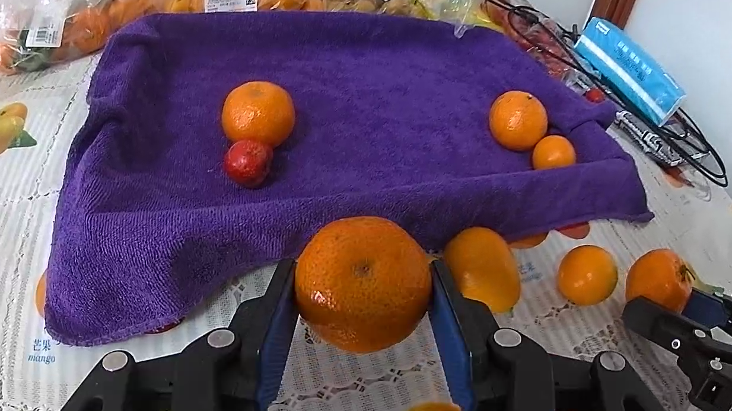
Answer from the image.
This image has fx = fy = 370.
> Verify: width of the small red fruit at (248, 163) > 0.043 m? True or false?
False.
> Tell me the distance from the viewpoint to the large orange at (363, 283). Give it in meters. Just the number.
0.097
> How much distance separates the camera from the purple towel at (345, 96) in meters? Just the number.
0.257
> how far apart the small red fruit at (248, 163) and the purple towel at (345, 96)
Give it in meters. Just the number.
0.111
